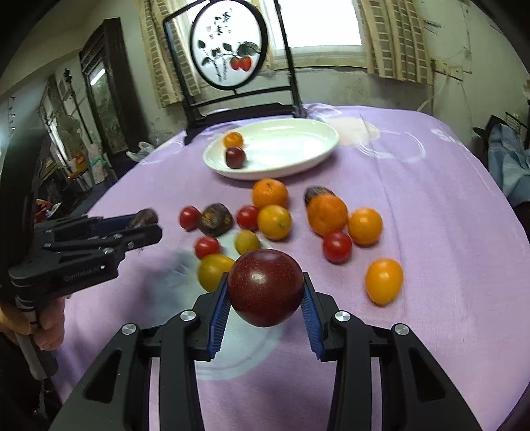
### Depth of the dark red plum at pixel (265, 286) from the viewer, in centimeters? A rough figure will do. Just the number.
9

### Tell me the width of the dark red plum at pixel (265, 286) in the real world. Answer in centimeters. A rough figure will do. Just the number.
4

